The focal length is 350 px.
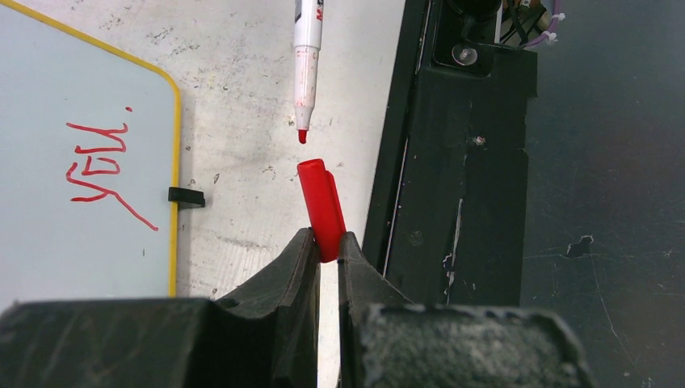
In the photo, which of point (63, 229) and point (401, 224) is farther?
point (401, 224)

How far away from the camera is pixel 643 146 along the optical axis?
1.289 feet

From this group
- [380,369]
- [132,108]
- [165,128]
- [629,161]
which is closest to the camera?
[380,369]

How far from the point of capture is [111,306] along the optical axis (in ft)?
0.11

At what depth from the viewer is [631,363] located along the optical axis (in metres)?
0.33

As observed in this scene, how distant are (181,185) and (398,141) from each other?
23.0 cm

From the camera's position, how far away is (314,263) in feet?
0.34

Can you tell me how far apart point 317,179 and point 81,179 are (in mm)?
222

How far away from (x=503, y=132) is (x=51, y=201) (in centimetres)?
41.6

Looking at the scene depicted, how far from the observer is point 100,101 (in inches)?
11.04

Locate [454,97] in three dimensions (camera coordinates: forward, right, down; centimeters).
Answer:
(39.4, 12.9, -11.4)

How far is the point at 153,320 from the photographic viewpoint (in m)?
0.03

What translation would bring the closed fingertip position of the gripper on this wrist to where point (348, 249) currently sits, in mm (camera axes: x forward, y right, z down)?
(-32, 8, 0)

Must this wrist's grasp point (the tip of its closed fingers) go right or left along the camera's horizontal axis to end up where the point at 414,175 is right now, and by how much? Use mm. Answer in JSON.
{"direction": "right", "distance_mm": 83}

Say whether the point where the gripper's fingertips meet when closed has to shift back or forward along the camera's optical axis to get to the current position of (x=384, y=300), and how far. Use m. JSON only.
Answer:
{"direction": "back", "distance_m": 0.072}

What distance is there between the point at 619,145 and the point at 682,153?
7.3 cm

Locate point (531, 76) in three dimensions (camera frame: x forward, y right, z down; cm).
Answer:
(40.7, 22.5, -14.3)

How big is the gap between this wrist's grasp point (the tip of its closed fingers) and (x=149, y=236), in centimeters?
21.1

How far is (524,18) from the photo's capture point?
43.6 cm

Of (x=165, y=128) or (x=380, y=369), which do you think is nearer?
(x=380, y=369)

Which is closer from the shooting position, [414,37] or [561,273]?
[561,273]

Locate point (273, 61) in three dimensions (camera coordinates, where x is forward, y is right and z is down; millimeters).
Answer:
(391, -75, -154)

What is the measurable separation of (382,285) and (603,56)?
19.55 inches

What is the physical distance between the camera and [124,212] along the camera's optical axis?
27.9 cm

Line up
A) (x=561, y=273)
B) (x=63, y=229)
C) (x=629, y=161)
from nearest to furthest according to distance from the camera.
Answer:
1. (x=63, y=229)
2. (x=561, y=273)
3. (x=629, y=161)

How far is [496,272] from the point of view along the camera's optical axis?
1.131 feet
